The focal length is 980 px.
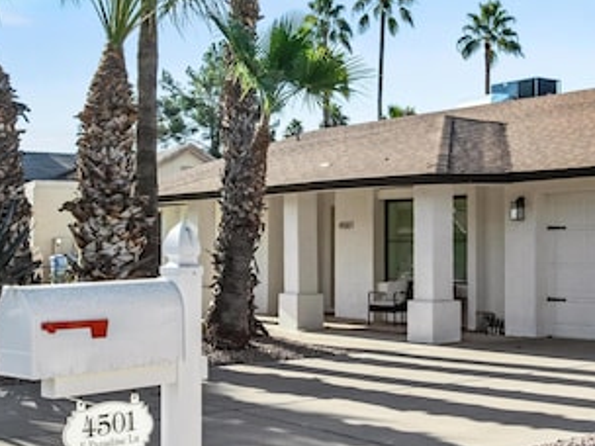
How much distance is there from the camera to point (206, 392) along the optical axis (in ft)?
34.6

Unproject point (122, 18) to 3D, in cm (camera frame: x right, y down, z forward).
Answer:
(-222, -261, 1263)

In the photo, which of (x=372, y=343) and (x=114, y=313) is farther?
(x=372, y=343)

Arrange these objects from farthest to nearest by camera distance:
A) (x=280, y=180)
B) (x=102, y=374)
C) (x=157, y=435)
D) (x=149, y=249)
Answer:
(x=280, y=180), (x=149, y=249), (x=157, y=435), (x=102, y=374)

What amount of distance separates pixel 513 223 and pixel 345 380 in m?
5.96

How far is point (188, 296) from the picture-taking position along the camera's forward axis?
125 inches

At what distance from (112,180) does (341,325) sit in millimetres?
7901

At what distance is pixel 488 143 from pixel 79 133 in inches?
300

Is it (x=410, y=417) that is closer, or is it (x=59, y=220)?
(x=410, y=417)

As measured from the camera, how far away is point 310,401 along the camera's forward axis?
9940 mm

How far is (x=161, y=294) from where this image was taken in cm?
307

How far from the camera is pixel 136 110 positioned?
42.2 feet

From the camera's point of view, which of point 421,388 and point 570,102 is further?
point 570,102

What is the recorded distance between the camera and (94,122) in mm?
12603

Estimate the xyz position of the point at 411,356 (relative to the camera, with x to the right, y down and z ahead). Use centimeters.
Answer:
(164, 192, 1397)

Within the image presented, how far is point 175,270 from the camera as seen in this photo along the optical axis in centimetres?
316

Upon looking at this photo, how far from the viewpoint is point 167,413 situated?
128 inches

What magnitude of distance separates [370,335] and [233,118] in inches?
194

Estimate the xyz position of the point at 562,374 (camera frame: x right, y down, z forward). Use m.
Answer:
(3.22, 1.85, 11.73)

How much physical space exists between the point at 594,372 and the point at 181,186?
13242 mm

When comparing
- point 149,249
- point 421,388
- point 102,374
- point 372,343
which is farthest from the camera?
point 372,343

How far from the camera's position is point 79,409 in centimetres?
290

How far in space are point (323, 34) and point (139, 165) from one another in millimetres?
34593
